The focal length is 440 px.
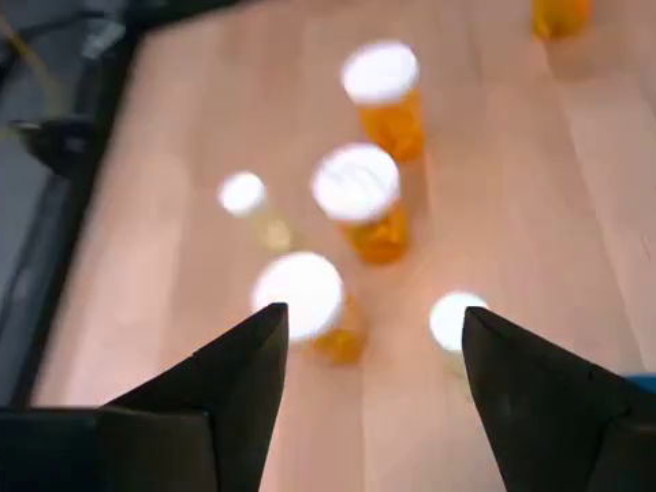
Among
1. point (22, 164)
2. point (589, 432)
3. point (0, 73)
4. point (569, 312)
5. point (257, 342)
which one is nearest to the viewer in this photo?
point (589, 432)

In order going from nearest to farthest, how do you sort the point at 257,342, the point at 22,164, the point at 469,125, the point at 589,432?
1. the point at 589,432
2. the point at 257,342
3. the point at 469,125
4. the point at 22,164

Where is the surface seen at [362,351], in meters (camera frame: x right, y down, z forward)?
(0.020, 0.060, 0.251)

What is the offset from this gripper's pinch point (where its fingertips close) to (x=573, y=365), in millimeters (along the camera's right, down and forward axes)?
(28, 0, -38)

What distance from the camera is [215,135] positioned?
38.6 centimetres

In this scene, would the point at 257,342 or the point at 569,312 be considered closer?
the point at 257,342

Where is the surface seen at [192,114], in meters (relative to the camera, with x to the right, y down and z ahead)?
(-0.125, -0.122, 0.411)

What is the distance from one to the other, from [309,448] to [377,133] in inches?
7.62

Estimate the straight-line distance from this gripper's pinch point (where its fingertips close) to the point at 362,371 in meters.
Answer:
0.147

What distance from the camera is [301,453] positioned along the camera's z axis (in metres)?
0.236

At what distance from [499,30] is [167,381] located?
0.365m

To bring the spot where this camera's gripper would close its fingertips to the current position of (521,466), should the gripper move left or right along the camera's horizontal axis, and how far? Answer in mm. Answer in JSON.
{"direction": "right", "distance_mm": 22}

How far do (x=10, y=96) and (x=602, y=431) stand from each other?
112.05 inches

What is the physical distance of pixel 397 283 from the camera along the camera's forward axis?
266 mm

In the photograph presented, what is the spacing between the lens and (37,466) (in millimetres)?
36

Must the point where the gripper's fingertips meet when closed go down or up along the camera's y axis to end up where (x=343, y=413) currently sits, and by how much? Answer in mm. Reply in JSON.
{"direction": "down", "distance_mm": 71}

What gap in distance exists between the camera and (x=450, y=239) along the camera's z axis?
269 millimetres

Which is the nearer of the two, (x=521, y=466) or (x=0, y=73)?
(x=521, y=466)

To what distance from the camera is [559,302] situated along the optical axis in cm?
23.1

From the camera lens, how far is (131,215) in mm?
371

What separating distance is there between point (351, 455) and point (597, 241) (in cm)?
17.7

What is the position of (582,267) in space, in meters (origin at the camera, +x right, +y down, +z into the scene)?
(0.139, 0.012, 0.236)

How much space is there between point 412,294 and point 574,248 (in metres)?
0.094

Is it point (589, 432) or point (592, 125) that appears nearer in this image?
point (589, 432)

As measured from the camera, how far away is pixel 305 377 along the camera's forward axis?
0.256m

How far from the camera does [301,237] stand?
30.4 centimetres
